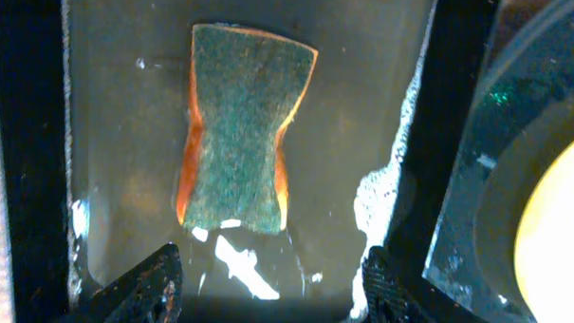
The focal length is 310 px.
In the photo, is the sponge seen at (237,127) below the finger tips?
No.
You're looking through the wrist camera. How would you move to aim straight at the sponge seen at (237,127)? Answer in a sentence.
I'd say 1.4 cm to the left and 2.4 cm up.
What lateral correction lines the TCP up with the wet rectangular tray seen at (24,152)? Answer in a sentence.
My estimate is 9.8 cm to the left.
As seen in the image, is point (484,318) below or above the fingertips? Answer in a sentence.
In the image, point (484,318) is below the fingertips.
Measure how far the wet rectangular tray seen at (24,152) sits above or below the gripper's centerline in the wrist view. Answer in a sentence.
Moving 1.9 cm up aligns it.
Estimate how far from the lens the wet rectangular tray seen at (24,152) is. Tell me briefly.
Maybe 12.2 cm.
